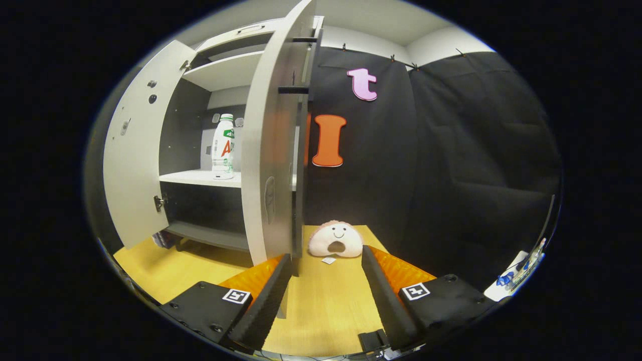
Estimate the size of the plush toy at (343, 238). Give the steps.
Actual size ≈ 20.7 cm
Edge pixels: (310, 237), (363, 239)
Size in pixels = √((363 - 310)² + (239 - 237)²) = 53 px
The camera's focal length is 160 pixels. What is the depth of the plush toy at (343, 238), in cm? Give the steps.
Depth = focal length × actual size / size in pixels = 160 × 20.7 / 53 = 62.5 cm
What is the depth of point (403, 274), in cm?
8.4
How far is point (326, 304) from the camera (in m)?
0.331
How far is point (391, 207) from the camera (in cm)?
94.6
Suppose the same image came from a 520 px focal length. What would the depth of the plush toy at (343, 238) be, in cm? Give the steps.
Depth = focal length × actual size / size in pixels = 520 × 20.7 / 53 = 203.1 cm
